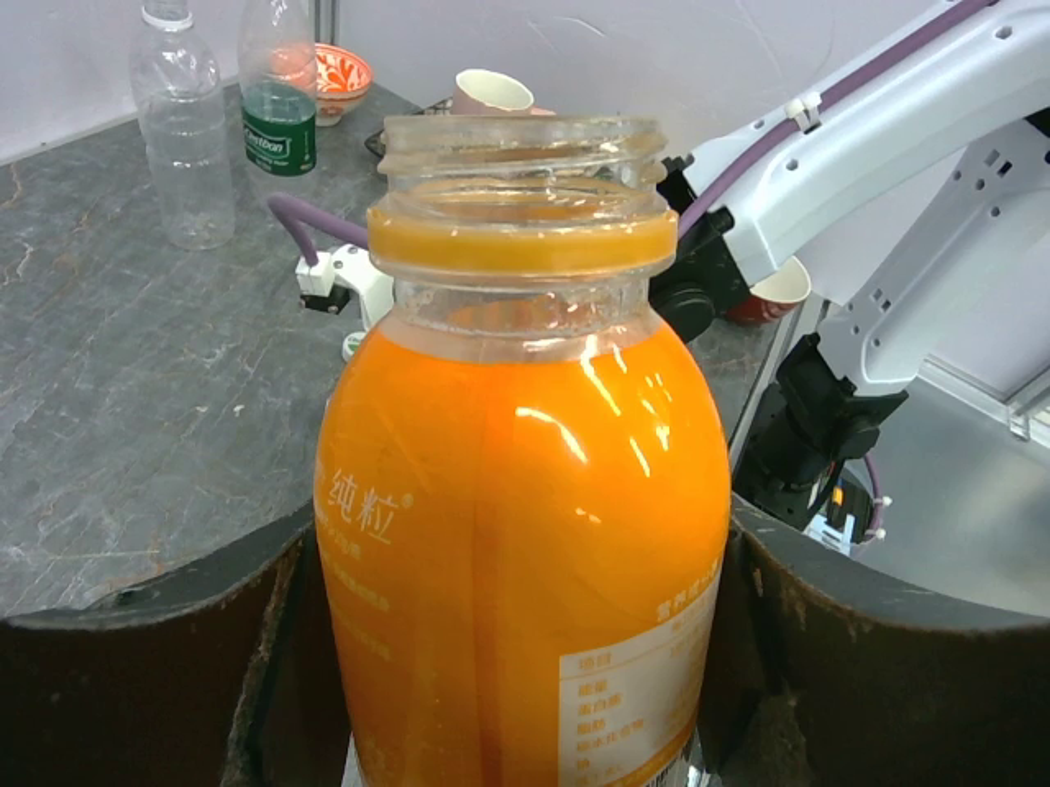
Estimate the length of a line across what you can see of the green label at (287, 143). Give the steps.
True size ≈ 5.9 cm
Opposite edges: (246, 143), (314, 143)
Size in pixels = 314 − 246 = 68 px
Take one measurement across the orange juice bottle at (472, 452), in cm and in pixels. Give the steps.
True size ≈ 5.5 cm
Opposite edges: (319, 452), (725, 452)
Size in pixels = 725 − 319 = 406 px
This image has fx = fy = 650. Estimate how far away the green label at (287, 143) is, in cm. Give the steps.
Depth = focal length × true size / size in pixels = 650 × 5.9 / 68 = 56.4 cm
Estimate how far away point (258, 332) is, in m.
0.543
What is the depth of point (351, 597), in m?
0.075
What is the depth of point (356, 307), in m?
0.589
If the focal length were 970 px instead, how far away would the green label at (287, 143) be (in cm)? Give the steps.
Depth = focal length × true size / size in pixels = 970 × 5.9 / 68 = 84.2 cm
